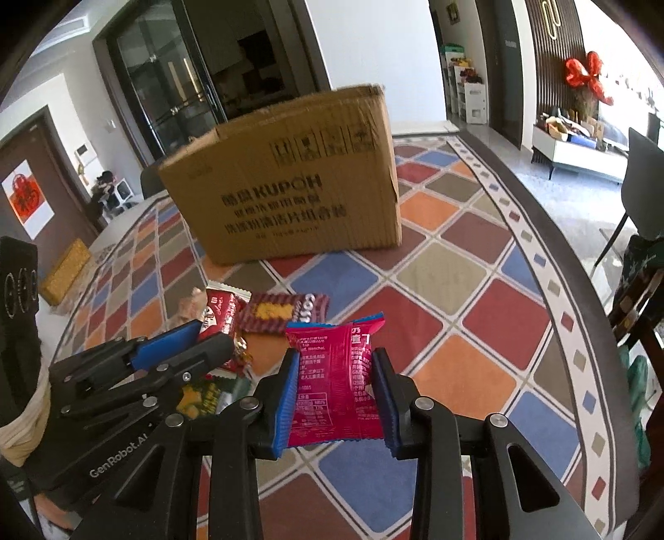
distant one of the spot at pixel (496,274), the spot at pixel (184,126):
the spot at pixel (184,126)
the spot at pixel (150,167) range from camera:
798 millimetres
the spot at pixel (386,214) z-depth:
222 millimetres
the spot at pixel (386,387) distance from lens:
81 millimetres
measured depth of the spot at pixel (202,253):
346 millimetres
